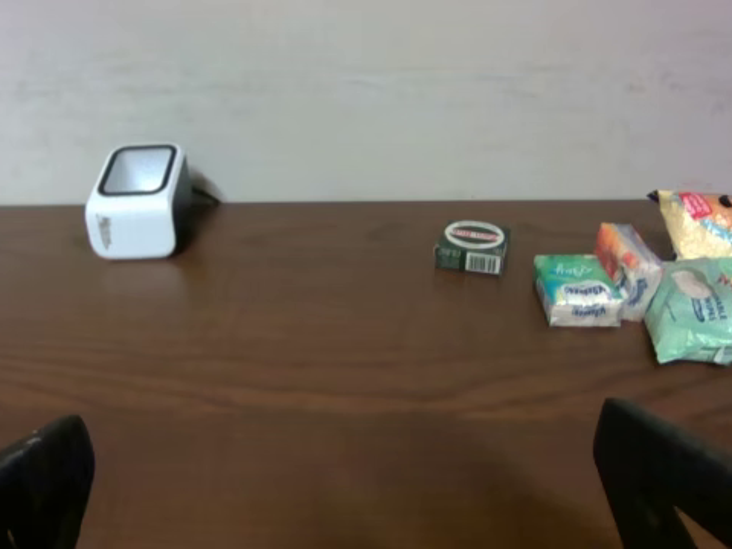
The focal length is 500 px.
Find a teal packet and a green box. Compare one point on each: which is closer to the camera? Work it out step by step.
Teal packet: pixel (708, 327), depth ≈ 34.0 cm
Green box: pixel (470, 249), depth ≈ 45.4 cm
Comparison: 34.0 < 45.4
Closer: teal packet
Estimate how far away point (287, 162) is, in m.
0.591
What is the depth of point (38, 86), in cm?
55.9
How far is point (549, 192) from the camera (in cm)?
59.6
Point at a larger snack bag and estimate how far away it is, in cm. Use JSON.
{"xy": [722, 226], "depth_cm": 43.0}
